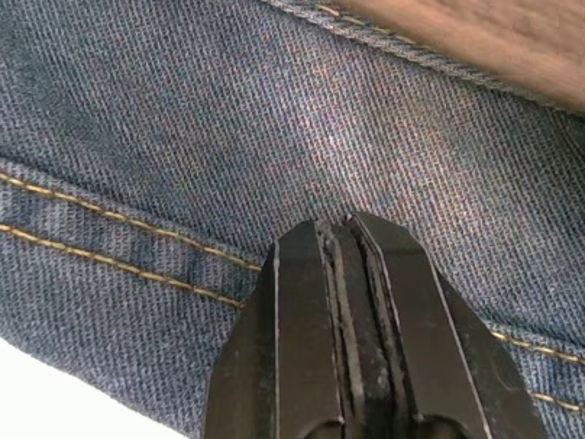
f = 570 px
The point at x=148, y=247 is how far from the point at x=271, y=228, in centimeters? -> 2.1 centimeters
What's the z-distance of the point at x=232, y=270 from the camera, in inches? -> 3.9 inches
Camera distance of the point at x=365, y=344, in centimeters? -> 6.6 centimeters
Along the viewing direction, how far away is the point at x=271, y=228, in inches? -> 3.8 inches
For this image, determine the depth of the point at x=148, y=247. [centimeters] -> 9.8 centimeters
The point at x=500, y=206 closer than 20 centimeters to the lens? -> yes
